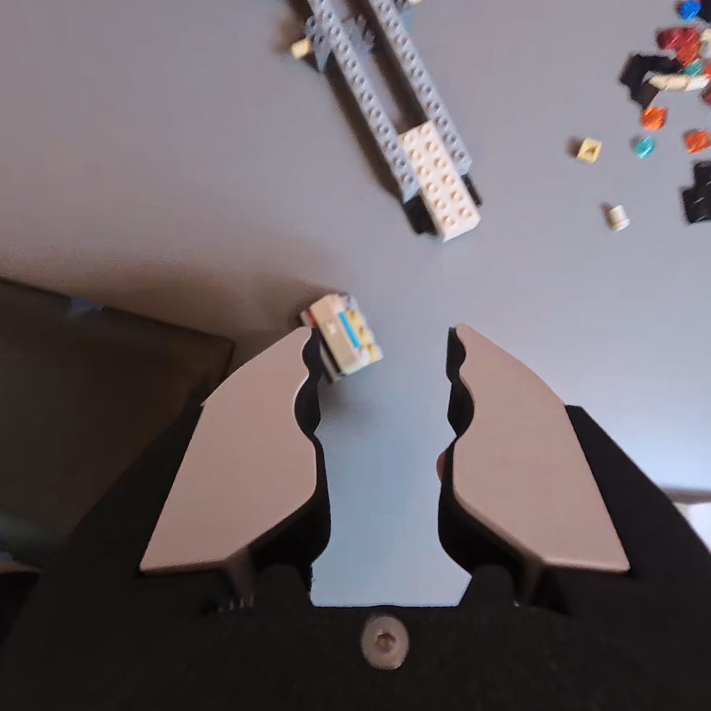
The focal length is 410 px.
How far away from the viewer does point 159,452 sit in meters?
0.084

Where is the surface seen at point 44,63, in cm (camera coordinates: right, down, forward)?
(-14.1, -13.4, 20.0)

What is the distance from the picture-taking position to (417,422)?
0.183 metres

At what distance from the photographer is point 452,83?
188 mm

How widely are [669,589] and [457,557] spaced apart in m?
0.033

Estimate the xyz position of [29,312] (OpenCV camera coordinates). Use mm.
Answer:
(-136, -18, 184)

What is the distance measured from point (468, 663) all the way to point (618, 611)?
0.024 metres

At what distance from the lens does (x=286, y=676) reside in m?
0.047

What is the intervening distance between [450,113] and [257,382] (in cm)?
16.2

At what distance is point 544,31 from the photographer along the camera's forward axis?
0.186 meters

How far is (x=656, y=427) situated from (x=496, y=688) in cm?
18.0

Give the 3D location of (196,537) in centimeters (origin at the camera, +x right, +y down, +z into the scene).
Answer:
(-2.5, 2.9, 6.8)

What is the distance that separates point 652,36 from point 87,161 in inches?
10.67

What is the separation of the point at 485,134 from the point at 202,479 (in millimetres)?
189

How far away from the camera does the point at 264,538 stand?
2.62 inches

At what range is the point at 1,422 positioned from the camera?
0.181m

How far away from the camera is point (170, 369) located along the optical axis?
0.178 meters

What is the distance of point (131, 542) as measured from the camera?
67 mm
